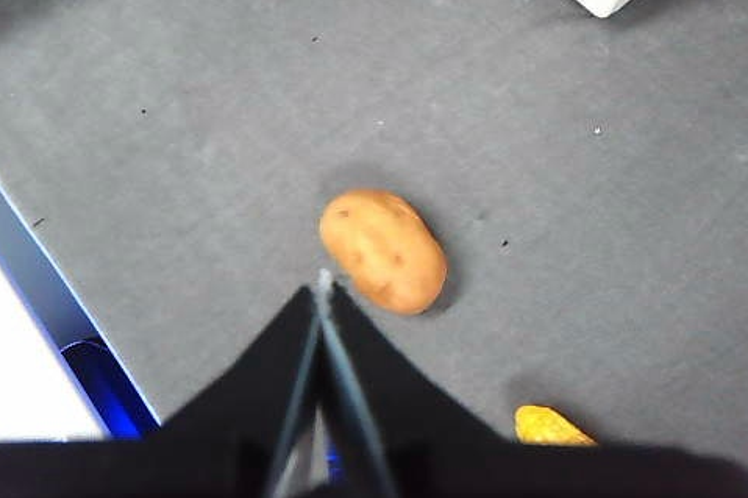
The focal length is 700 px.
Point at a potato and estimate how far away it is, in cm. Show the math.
Position in the image: (375, 234)
Edge pixels: (343, 193), (428, 305)
Size in the image = √((428 - 343)² + (305 - 193)²) = 141 px
Actual size ≈ 8.9 cm
Distance from the camera = focal length × actual size / size in the image = 700 × 8.9 / 141 = 44.2 cm
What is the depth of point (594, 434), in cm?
44.5
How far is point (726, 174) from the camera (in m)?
0.51
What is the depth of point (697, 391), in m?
0.46
